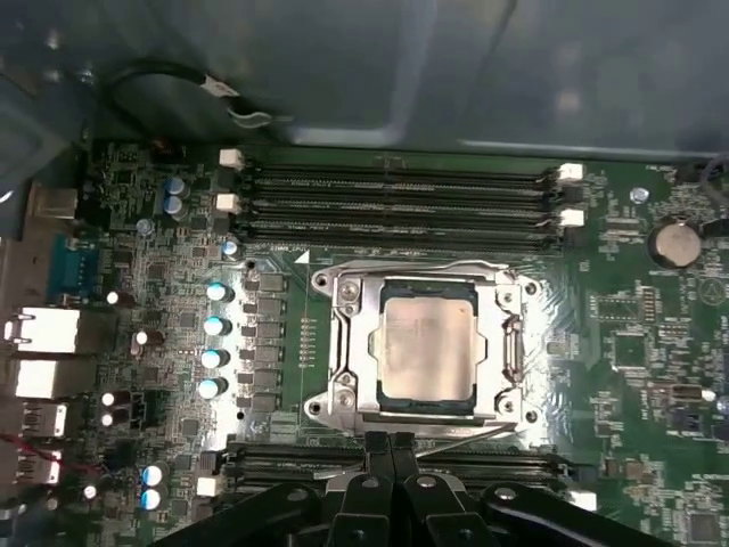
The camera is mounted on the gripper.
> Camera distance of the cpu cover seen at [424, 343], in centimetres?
19.2
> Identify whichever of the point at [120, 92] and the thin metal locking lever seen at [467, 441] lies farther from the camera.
thin metal locking lever seen at [467, 441]
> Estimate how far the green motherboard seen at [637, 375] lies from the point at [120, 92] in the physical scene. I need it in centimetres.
24.3
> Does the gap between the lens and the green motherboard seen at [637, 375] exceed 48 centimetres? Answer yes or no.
no
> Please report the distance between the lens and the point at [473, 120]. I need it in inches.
7.3
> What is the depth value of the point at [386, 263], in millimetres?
202
